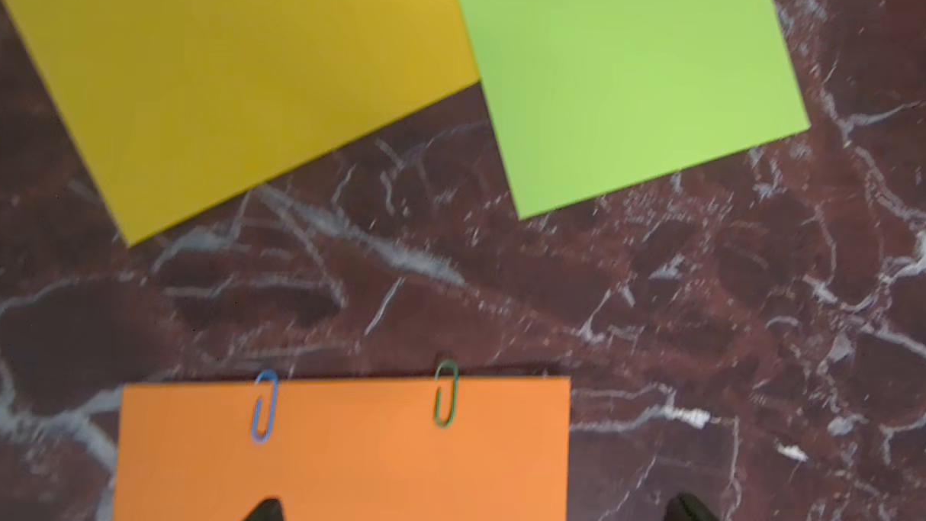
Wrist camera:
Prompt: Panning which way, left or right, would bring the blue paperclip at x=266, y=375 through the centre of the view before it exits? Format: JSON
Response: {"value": "left"}

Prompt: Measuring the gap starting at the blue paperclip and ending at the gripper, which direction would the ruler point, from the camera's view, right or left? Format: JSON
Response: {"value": "right"}

